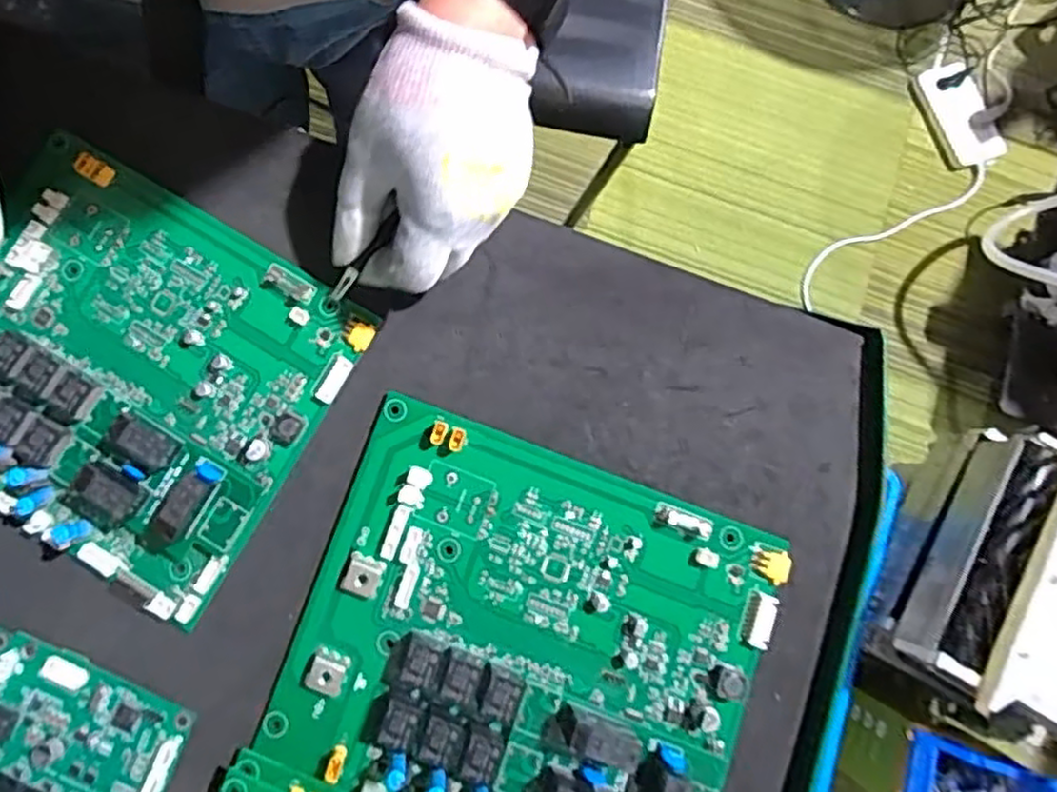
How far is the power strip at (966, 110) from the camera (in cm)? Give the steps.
Endpoints: (958, 63), (958, 170)
True size ≈ 19.9 cm
Apparent size = 170 - 63 = 107 px
Focal length ≈ 720 px
Depth = focal length × true size / apparent size = 720 × 19.9 / 107 = 133.9 cm
